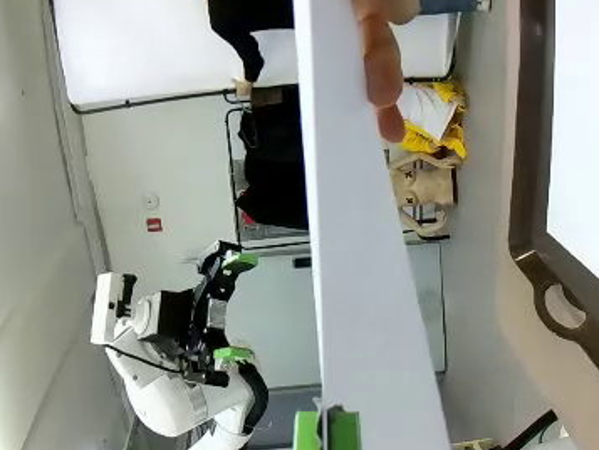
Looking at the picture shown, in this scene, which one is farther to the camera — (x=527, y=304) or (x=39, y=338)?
(x=39, y=338)

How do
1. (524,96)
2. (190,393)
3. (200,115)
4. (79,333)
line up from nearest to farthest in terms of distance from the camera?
(524,96)
(190,393)
(79,333)
(200,115)

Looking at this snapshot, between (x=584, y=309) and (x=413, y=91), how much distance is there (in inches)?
131.64

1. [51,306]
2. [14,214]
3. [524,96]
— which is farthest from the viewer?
[51,306]

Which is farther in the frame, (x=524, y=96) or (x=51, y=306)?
(x=51, y=306)

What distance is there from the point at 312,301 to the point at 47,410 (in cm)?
224.6

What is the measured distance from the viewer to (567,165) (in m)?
0.600

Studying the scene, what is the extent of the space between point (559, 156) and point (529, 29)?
150 millimetres

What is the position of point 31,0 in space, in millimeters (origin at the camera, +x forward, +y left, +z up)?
(3520, 1752, 1478)

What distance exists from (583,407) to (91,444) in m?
3.850

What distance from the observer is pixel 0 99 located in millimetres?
3094

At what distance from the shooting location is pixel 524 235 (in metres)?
0.712

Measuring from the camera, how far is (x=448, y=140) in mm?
3849

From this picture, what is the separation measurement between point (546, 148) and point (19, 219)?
3.201 meters

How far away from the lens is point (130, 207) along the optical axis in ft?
14.812

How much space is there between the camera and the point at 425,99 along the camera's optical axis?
3.764 m

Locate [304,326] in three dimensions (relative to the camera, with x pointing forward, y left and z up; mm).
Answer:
(4832, -38, -813)

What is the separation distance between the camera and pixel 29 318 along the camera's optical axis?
3184mm

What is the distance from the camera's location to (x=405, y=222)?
432.0cm

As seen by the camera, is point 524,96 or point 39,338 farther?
point 39,338

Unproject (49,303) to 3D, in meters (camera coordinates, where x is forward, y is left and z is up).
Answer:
(3.484, 1.534, -0.458)

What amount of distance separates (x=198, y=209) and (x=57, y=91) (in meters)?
1.360

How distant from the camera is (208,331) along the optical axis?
624 millimetres
